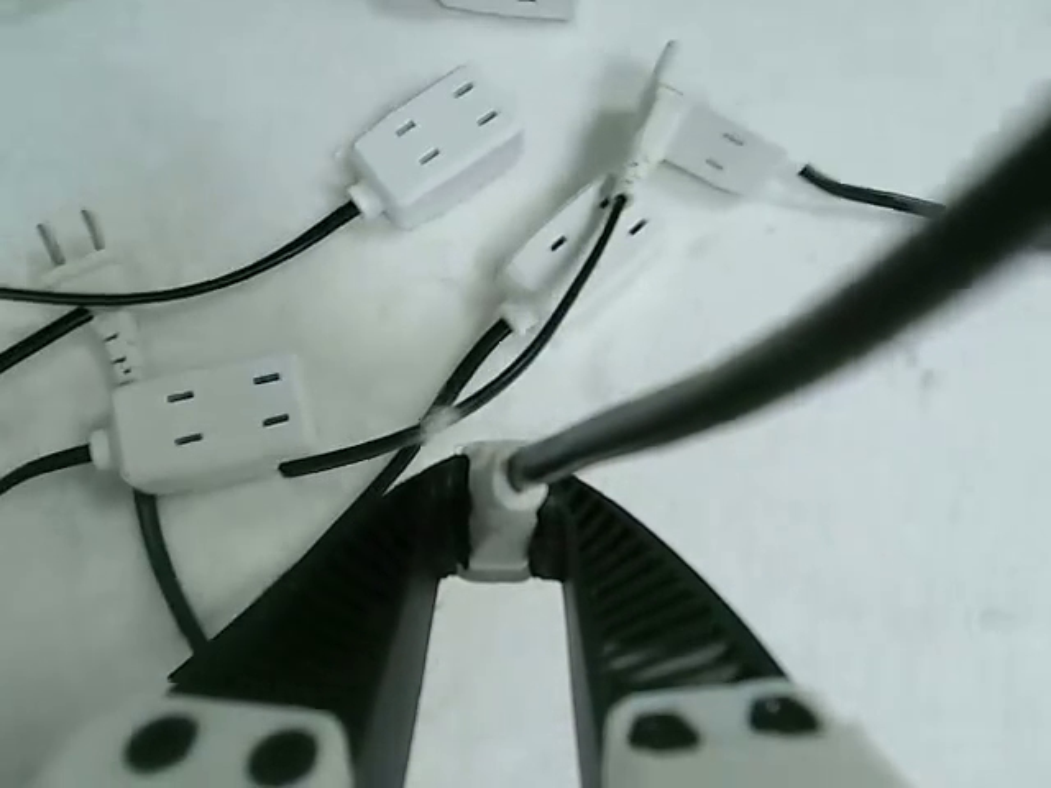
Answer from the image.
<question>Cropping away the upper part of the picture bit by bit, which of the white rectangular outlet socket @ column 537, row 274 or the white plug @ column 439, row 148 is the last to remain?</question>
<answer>The white rectangular outlet socket.</answer>
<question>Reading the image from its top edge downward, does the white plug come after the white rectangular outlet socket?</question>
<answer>No.</answer>
